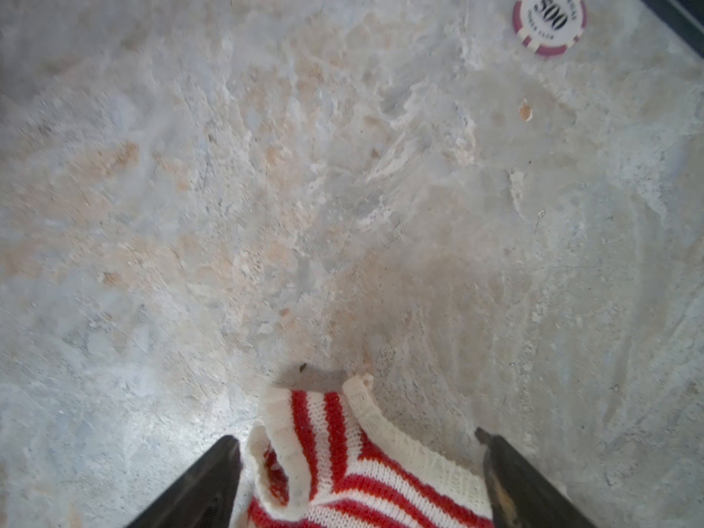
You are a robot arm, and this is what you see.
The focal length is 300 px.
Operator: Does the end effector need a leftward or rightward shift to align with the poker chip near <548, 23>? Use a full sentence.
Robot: In this image, the poker chip near <548, 23> sits on the gripper's right.
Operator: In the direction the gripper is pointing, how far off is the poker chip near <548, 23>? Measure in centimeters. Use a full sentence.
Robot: The forward offset of the poker chip near <548, 23> from the gripper's fingertips along the gripper's pointing direction is 14.6 centimeters.
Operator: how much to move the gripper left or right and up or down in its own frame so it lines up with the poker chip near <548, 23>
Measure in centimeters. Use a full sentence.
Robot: The alignment correction needed for the poker chip near <548, 23> in gripper coordinates is 11.0 centimeters to the right and 13.5 centimeters up.
